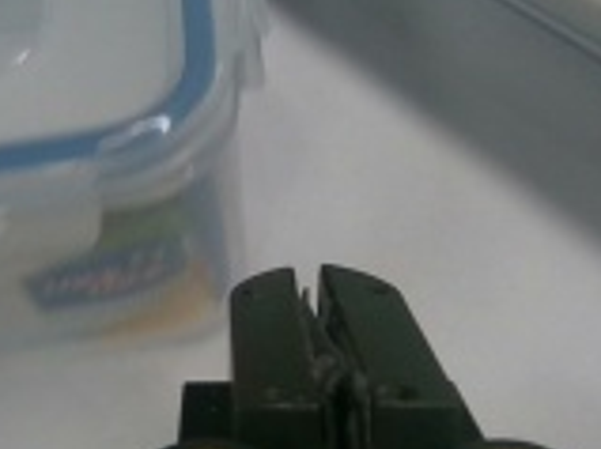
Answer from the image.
Does point (x=417, y=371) lie farther from the camera than point (x=171, y=416)? (yes/no) Answer: No.
Does point (x=553, y=5) lie farther from the camera than point (x=141, y=152)? (yes/no) Answer: Yes.
Does point (x=183, y=118) lie farther from the camera than point (x=527, y=401)? (yes/no) Answer: No.
How far from the camera would you say point (x=100, y=122) is? Answer: Its depth is about 13.8 centimetres.
How far apart, point to point, are point (x=553, y=5) and point (x=527, y=401)? Answer: About 10.1 centimetres apart.
Distance between point (x=183, y=118) and point (x=141, y=152) please Answer: That's roughly 0.9 centimetres.
Point (x=100, y=122) is how far from point (x=417, y=371)? Answer: 7.8 centimetres
